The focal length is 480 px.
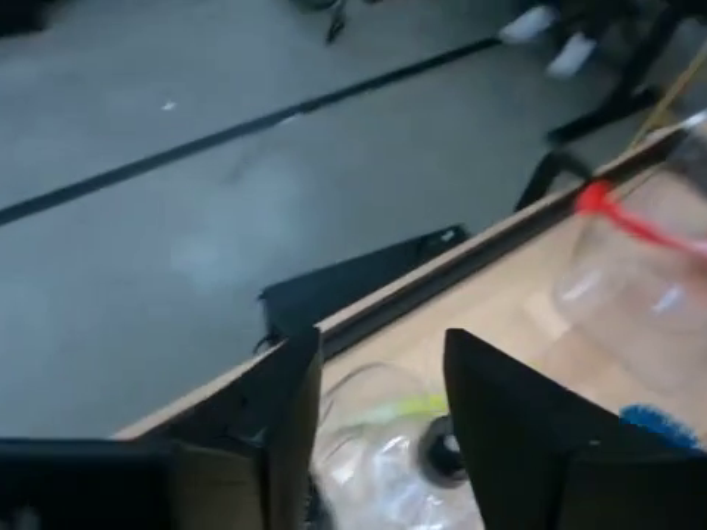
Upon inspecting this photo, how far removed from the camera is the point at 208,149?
68.10 inches

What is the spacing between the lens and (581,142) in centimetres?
203.6

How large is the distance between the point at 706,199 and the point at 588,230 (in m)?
0.188

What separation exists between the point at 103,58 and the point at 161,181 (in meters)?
0.786

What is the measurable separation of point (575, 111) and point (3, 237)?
2274 mm

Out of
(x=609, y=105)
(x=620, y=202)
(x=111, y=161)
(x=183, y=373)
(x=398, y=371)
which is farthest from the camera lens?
(x=609, y=105)

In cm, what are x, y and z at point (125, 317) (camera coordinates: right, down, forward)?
(-63.4, 14.6, 130.3)

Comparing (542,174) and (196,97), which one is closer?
(542,174)

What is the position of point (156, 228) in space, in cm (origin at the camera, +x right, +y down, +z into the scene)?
(-62.5, -11.4, 149.3)

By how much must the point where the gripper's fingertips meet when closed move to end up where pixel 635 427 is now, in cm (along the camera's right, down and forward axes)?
(3.1, 0.1, -4.6)

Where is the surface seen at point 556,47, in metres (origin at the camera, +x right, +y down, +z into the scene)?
(1.041, -1.120, 2.485)

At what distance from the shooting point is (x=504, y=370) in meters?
0.082

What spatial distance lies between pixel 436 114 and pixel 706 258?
161.9 centimetres

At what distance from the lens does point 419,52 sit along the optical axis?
229.6 centimetres

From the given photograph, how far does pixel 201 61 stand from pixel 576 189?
189.1 centimetres

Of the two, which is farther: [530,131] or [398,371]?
[530,131]

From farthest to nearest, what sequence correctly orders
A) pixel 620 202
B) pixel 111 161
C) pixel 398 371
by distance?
pixel 111 161, pixel 620 202, pixel 398 371

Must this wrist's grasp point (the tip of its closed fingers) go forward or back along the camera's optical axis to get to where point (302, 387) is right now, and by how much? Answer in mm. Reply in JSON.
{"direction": "back", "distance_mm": 31}

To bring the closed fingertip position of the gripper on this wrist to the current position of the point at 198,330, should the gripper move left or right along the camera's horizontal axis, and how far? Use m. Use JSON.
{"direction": "left", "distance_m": 0.439}

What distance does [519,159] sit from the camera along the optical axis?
6.304 feet

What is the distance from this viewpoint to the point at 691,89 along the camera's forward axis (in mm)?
2221

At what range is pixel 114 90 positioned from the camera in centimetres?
185.2

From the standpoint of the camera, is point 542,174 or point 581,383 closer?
point 581,383

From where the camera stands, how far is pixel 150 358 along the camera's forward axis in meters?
1.245

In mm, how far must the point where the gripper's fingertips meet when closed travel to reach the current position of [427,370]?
338

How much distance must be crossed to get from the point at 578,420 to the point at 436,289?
41.9 centimetres

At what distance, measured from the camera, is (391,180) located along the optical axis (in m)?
1.753
